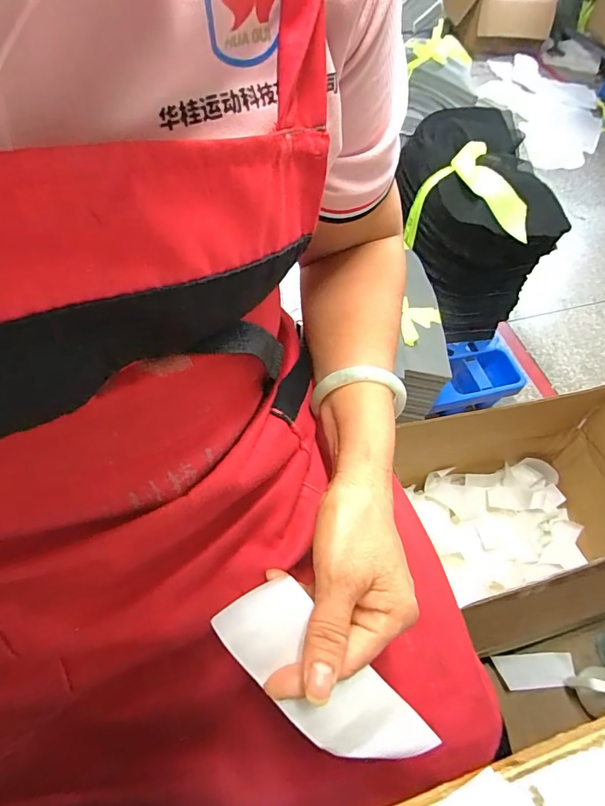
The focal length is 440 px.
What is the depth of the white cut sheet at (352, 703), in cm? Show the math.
Edges: (245, 593), (396, 759)
True span ≈ 12.9 cm
Span in pixels = √((396 − 245)² + (759 − 593)²) = 224 px
Depth = focal length × true span / span in pixels = 440 × 12.9 / 224 = 25.3 cm
